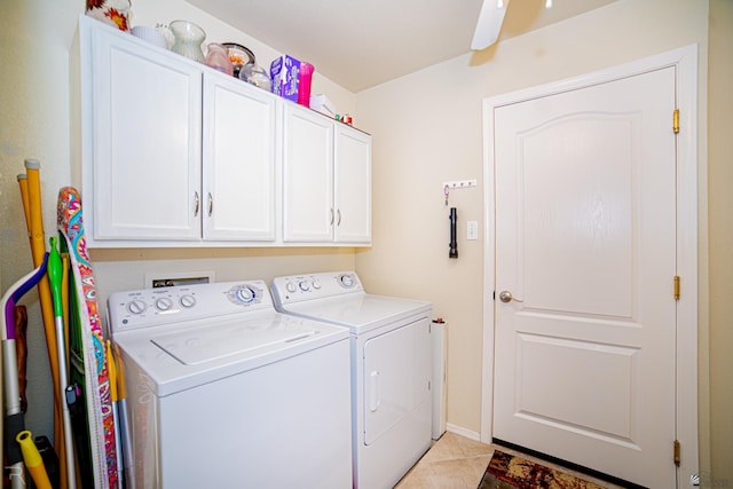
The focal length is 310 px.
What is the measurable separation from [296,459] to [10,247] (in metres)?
1.37

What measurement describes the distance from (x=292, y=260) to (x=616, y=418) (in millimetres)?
2116

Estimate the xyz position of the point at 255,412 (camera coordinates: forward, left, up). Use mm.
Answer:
(1063, 376, -573)

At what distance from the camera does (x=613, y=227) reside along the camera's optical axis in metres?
1.68

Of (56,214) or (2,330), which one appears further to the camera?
(56,214)

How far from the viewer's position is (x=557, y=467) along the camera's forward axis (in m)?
1.81

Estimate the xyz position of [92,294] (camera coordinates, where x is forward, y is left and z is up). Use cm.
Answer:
(108, 95, -17)

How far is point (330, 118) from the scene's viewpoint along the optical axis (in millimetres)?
2002

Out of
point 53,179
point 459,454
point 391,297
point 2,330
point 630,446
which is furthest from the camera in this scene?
point 391,297

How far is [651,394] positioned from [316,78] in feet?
9.33

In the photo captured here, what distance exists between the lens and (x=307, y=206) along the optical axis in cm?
188

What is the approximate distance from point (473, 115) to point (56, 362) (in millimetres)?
2437

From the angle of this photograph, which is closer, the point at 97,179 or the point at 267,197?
the point at 97,179

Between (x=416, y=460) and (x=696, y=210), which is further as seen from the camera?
(x=416, y=460)

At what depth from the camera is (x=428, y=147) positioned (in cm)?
231

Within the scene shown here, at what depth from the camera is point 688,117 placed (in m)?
1.49

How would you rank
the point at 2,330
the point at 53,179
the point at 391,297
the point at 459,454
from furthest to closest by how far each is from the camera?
the point at 391,297 > the point at 459,454 > the point at 53,179 > the point at 2,330

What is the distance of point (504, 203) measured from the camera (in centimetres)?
199

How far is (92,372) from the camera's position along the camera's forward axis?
3.32ft

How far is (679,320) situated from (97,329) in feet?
8.13

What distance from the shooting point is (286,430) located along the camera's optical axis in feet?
3.76

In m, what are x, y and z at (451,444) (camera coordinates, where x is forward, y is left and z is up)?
(2.05, -0.56, -1.31)

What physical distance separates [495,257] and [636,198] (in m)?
0.76
